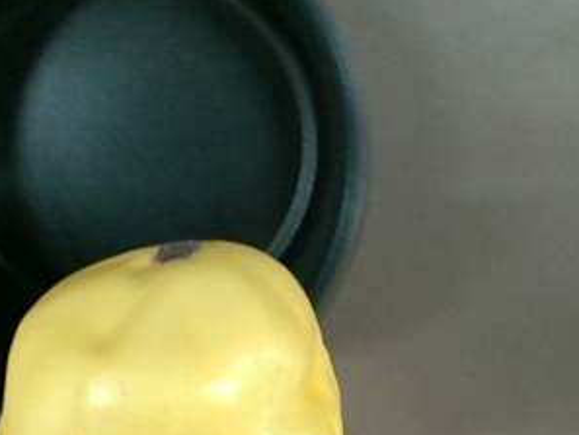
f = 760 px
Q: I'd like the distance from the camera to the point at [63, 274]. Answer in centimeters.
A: It's 30.7 cm away.
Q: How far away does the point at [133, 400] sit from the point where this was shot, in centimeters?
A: About 12.1 cm from the camera.
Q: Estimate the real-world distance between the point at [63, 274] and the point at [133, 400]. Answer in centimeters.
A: I get 19.8 cm.
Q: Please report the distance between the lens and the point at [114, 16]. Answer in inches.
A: About 11.5 in from the camera.
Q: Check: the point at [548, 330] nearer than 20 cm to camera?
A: no
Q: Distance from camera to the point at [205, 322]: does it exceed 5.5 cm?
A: yes
